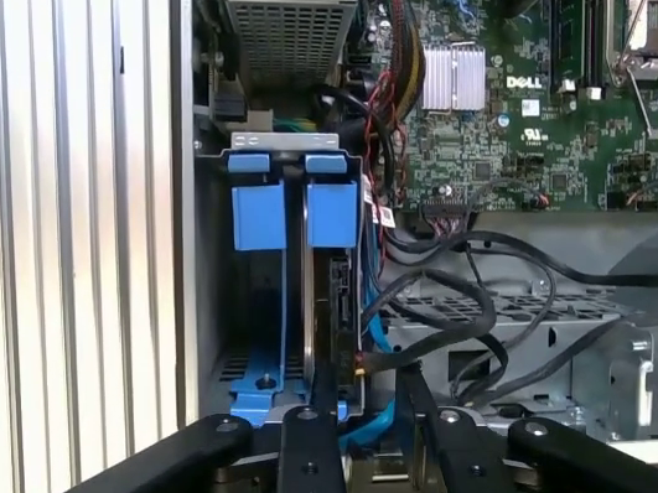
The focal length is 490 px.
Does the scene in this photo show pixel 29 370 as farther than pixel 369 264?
Yes

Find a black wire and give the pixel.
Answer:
(428, 346)

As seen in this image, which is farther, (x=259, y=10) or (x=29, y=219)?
(x=29, y=219)

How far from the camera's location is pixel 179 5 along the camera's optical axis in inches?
7.07

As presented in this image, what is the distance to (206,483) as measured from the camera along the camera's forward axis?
10.3cm

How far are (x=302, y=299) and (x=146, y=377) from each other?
0.192 meters

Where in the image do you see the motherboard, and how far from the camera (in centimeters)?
(552, 68), 34.5 centimeters

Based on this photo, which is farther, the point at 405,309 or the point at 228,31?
the point at 405,309

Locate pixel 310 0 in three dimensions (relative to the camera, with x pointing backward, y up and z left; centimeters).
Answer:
(-18.9, 9.6, 0.7)

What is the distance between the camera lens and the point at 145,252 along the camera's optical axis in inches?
13.58

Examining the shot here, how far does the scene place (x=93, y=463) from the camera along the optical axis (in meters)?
0.348

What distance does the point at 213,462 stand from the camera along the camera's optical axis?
103 mm

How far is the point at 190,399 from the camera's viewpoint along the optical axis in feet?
0.630

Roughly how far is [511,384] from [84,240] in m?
0.289

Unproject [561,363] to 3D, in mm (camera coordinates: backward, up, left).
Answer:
(-264, -63, -125)

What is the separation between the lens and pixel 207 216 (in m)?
0.215

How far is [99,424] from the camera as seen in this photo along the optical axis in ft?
1.139

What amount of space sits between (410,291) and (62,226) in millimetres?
248

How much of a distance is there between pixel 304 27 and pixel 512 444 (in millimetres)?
183

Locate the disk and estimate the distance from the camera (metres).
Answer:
(337,304), 0.211 metres
